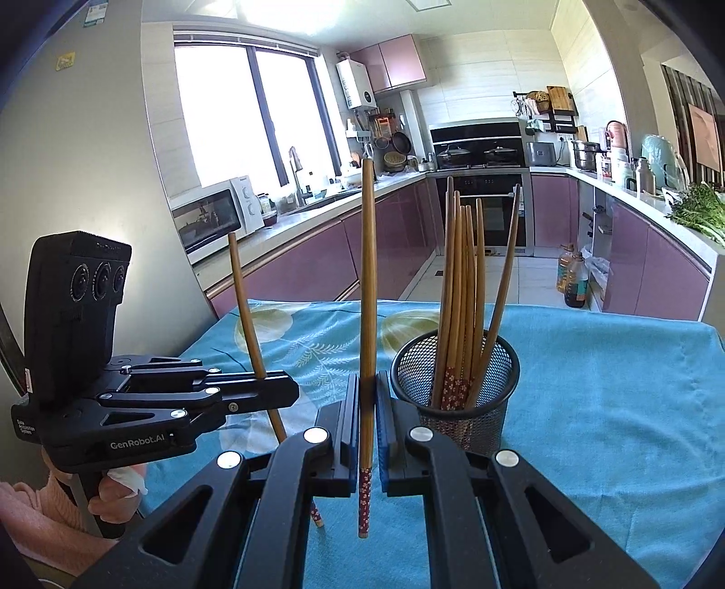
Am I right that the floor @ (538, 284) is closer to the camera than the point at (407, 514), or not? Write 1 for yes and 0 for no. 0
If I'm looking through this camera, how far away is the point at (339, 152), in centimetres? 216.7
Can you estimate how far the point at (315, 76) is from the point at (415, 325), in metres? 2.584
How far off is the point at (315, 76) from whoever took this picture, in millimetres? 1765
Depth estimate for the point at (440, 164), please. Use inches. 87.3
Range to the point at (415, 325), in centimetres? 37.1
